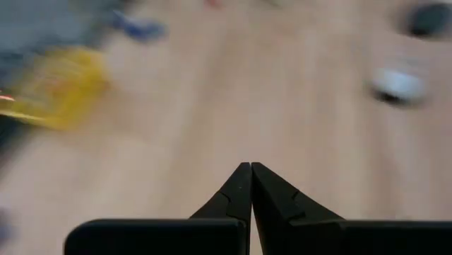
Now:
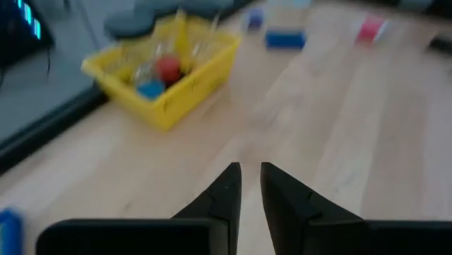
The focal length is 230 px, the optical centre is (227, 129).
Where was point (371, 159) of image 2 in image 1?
[191, 93]
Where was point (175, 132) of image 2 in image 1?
[71, 128]
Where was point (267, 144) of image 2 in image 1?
[127, 111]
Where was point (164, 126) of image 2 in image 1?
[59, 127]
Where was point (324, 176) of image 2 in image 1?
[160, 115]
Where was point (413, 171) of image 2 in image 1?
[216, 89]
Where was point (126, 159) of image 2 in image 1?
[42, 156]
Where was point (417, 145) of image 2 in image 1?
[223, 71]
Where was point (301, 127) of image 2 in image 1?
[150, 91]
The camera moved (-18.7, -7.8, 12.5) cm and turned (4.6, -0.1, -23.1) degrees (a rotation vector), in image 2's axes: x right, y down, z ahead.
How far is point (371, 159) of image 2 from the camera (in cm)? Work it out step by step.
Same point in image 1: (191, 93)
Lens distortion: small
Corrected for the turn = (191, 93) rotated by (-4.6, 0.1, 23.1) degrees = (205, 100)
Shift in x = 205 - 371 = -166 px
Pixels from centre = 205 - 227 = -22 px
Depth = (focal length * move right - pixels from centre * move ahead) / shift = (230 * (-18.7) - (-22) * 12.5) / (-166) = (-4301 - (-275)) / (-166) = -4026 / (-166) = 24.3 cm
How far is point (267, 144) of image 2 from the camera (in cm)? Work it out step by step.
Same point in image 1: (127, 111)
Lens distortion: small
Corrected for the turn = (127, 111) rotated by (-4.6, 0.1, 23.1) degrees = (140, 92)
Shift in x = 140 - 267 = -127 px
Pixels from centre = 140 - 227 = -87 px
Depth = (focal length * move right - pixels from centre * move ahead) / shift = (230 * (-18.7) - (-87) * 12.5) / (-127) = (-4301 - (-1087.5)) / (-127) = -3213.5 / (-127) = 25.3 cm
